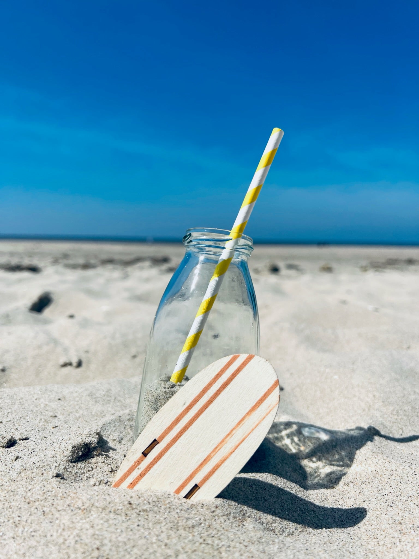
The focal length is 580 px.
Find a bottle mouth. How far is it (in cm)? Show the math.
Location: (215, 240)
Endpoints: (184, 236), (252, 246)
Apparent size = √((252 − 184)² + (246 − 236)²) = 69 px
Real size ≈ 4.3 cm
Depth = focal length × real size / apparent size = 580 × 4.3 / 69 = 36.1 cm
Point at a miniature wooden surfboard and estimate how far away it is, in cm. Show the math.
Location: (205, 430)
Endpoints: (129, 488), (274, 369)
Apparent size = √((274 − 129)² + (488 − 369)²) = 188 px
Real size ≈ 10.0 cm
Depth = focal length × real size / apparent size = 580 × 10.0 / 188 = 30.9 cm
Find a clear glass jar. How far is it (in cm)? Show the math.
Location: (183, 308)
Endpoints: (135, 437), (242, 236)
Apparent size = √((242 − 135)² + (437 − 236)²) = 228 px
Real size ≈ 14.5 cm
Depth = focal length × real size / apparent size = 580 × 14.5 / 228 = 36.9 cm
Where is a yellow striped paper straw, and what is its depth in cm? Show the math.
Location: (226, 255)
Endpoints: (175, 380), (277, 128)
Apparent size = √((277 − 175)² + (380 − 128)²) = 272 px
Real size ≈ 15.9 cm
Depth = focal length × real size / apparent size = 580 × 15.9 / 272 = 33.9 cm
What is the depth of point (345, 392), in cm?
50.5
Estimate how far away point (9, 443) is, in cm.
35.8
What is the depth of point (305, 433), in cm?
41.8
